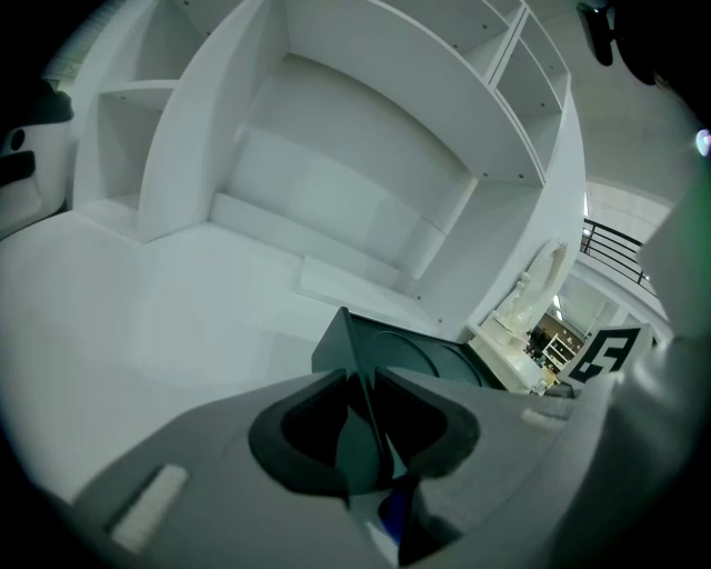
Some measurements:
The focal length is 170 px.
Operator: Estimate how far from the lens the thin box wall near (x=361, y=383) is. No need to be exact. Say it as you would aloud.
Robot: eleven centimetres
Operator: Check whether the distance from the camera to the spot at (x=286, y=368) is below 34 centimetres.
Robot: yes
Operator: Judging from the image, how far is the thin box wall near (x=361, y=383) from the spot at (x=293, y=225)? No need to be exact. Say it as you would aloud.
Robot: forty-one centimetres
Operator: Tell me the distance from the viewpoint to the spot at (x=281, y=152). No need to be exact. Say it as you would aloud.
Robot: thirty-four centimetres
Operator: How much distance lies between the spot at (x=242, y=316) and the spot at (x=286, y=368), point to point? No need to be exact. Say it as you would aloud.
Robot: nine centimetres
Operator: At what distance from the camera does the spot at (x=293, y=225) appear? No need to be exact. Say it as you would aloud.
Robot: forty-one centimetres
